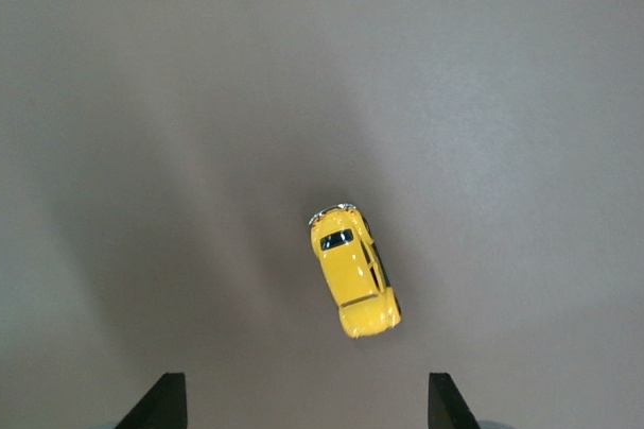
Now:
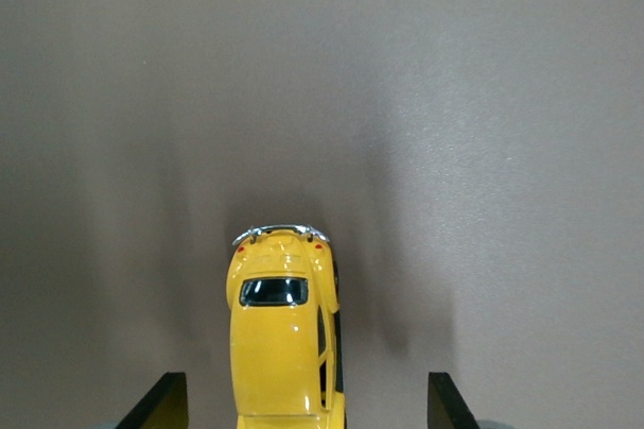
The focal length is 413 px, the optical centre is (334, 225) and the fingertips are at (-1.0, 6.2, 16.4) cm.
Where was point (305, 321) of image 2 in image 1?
[355, 249]
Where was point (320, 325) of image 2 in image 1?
[364, 250]
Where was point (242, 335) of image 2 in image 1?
[328, 266]
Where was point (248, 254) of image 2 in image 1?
[318, 226]
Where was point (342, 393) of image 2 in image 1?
[390, 287]
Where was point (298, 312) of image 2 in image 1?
[351, 245]
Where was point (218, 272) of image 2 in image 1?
[305, 244]
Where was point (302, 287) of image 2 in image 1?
[349, 233]
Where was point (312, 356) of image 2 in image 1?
[364, 266]
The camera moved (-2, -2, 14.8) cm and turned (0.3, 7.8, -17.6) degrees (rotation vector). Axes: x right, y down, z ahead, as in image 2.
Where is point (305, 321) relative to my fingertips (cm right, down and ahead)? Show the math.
In image 1: (355, 249)
Lens distortion: small
With the camera's turn undone = (355, 249) rotated by (-0.3, -7.8, 17.6) degrees = (291, 248)
Disparity in y = 248 - 321 = -73 px
Pixels from centre = 248 - 225 = 23 px
Depth = (focal length · move down - pixels from centre · move ahead) / disparity = (413 · (-2) - 23 · 14.8) / (-73) = (-826 - 340.4) / (-73) = -1166.4 / (-73) = 16.0 cm
Right of the camera = (x - centre x) · depth / focal length = (305 - 334) · 16.0 / 413 = -1.1 cm
Down from the camera = (y - centre y) · depth / focal length = (321 - 225) · 16.0 / 413 = 3.7 cm
From the fingertips = (right, down, depth) - fingertips = (-1.1, 3.7, 16.0) - (-1.0, 6.2, 16.4) = (-0.1, -2.5, -0.4) cm
Between the fingers? no
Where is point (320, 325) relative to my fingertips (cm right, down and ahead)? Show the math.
In image 1: (364, 250)
Lens distortion: small
With the camera's turn undone = (364, 250) rotated by (-0.3, -7.8, 17.6) degrees = (299, 251)
Disparity in y = 251 - 325 = -74 px
Pixels from centre = 251 - 225 = 26 px
Depth = (focal length · move down - pixels from centre · move ahead) / disparity = (413 · (-2) - 26 · 14.8) / (-74) = (-826 - 384.8) / (-74) = -1210.8 / (-74) = 16.4 cm
Right of the camera = (x - centre x) · depth / focal length = (320 - 334) · 16.4 / 413 = -0.6 cm
Down from the camera = (y - centre y) · depth / focal length = (325 - 225) · 16.4 / 413 = 4.0 cm
From the fingertips = (right, down, depth) - fingertips = (-0.6, 4.0, 16.4) - (-1.0, 6.2, 16.4) = (0.4, -2.2, 0.0) cm
Between the fingers? no
